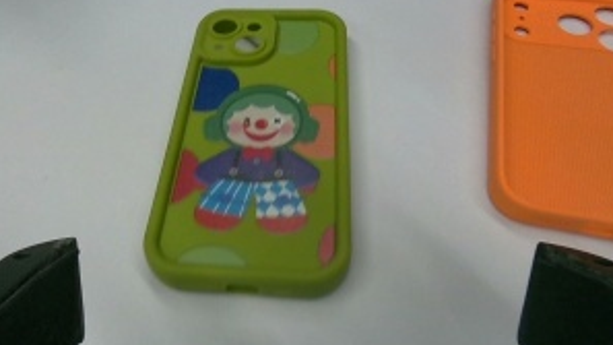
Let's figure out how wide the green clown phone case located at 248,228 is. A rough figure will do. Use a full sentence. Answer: The physical width of the green clown phone case located at 248,228 comes out to 0.07 m.
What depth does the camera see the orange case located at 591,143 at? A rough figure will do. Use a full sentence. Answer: Seen from the camera, the orange case located at 591,143 lies at a depth of 0.19 m.
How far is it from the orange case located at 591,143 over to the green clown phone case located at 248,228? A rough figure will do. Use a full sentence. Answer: distance from the orange case located at 591,143 to the green clown phone case located at 248,228 is roughly 0.15 m
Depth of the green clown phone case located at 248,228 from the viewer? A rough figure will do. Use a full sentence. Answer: From where the picture was taken, the green clown phone case located at 248,228 is about 0.17 m away.
